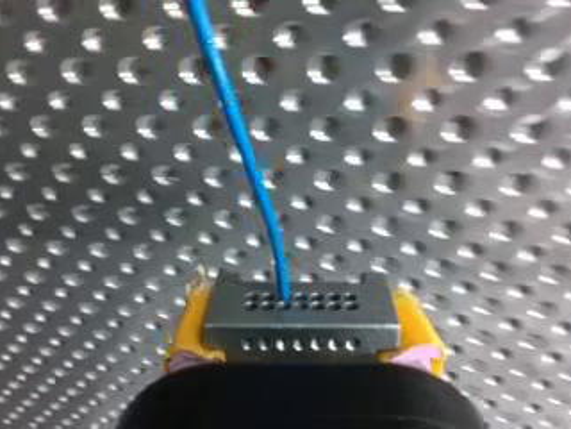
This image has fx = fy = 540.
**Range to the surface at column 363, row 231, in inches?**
Around 7.8 in.

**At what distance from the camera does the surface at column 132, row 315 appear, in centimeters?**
Around 26.1 cm.

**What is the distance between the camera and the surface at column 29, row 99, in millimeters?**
Around 187 mm.

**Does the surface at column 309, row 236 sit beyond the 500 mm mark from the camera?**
No.

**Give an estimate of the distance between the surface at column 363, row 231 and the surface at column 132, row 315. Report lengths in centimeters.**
Around 12.8 cm.

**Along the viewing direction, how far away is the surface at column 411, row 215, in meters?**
Around 0.190 m.

